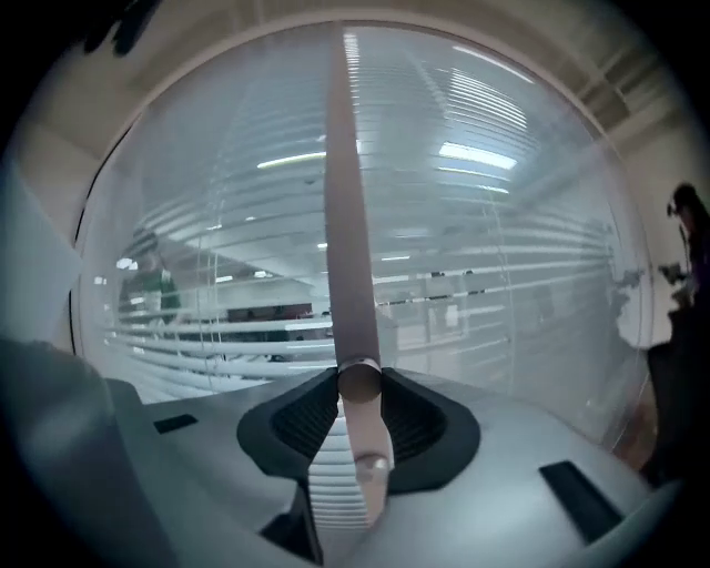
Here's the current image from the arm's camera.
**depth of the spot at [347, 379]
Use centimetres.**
9.7 centimetres.

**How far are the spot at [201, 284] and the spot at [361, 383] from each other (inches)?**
8.1 inches.

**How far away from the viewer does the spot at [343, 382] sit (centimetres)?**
9.7 centimetres.

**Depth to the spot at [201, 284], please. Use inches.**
6.2 inches.

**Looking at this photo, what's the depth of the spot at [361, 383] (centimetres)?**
9.8 centimetres.

